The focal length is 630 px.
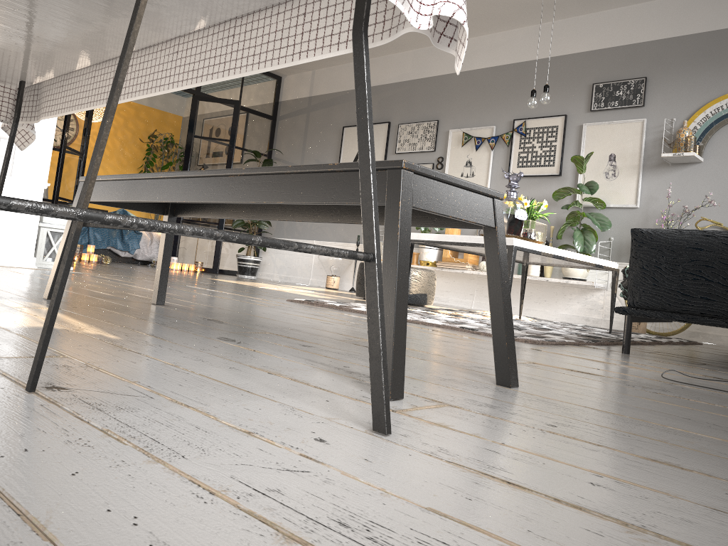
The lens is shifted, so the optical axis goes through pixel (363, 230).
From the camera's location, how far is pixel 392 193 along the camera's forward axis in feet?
4.09

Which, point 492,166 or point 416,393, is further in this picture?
point 492,166

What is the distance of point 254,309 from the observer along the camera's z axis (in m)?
2.97

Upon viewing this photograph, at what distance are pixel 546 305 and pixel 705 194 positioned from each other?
170 cm

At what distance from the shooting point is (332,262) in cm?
753

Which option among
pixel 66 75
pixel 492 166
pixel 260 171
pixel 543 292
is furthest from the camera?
pixel 492 166

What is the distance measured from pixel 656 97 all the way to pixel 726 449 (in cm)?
519

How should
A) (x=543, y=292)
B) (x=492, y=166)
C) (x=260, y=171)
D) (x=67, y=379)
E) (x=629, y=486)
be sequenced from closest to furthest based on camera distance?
(x=629, y=486), (x=67, y=379), (x=260, y=171), (x=543, y=292), (x=492, y=166)

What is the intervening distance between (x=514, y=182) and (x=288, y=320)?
1619 millimetres

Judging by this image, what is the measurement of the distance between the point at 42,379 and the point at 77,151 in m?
6.73

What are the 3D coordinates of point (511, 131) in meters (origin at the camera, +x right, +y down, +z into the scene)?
(1.53, -1.02, 6.51)

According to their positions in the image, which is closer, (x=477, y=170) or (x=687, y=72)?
(x=687, y=72)

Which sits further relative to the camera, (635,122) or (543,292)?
(543,292)

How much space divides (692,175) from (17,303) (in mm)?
5132

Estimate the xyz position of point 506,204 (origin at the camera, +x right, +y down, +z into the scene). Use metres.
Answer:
(0.79, -0.14, 3.49)

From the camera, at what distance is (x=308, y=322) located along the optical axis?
2605mm

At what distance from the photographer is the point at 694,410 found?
4.73ft

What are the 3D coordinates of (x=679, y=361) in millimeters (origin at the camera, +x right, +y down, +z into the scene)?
(1422, 593, 2838)

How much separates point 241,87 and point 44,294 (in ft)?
22.9

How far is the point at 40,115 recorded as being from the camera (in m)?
2.14

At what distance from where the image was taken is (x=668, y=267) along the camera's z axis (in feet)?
9.00

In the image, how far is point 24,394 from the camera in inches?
34.7

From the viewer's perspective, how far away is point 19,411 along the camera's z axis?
795 mm
